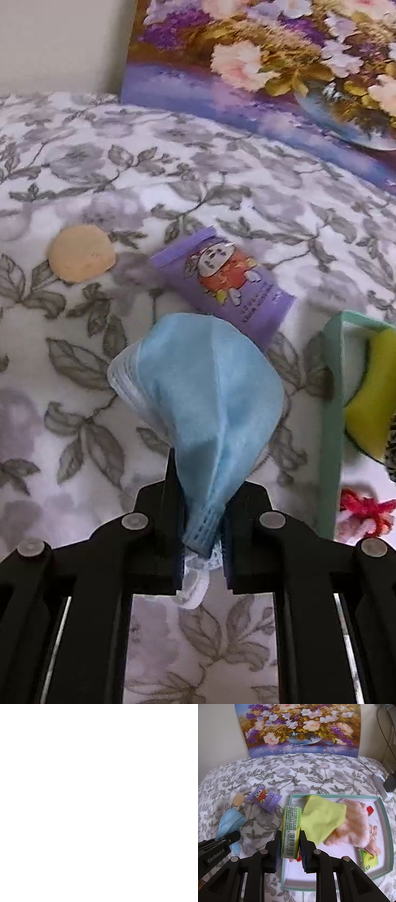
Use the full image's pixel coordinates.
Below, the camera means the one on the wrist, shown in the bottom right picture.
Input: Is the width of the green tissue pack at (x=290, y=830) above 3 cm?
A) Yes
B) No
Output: B
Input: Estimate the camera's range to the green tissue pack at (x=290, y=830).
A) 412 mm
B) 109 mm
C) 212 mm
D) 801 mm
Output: B
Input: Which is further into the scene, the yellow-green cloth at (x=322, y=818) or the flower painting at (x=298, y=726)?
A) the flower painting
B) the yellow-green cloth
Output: A
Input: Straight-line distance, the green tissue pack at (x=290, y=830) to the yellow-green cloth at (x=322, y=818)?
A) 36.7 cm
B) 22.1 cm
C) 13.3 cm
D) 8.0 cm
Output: D
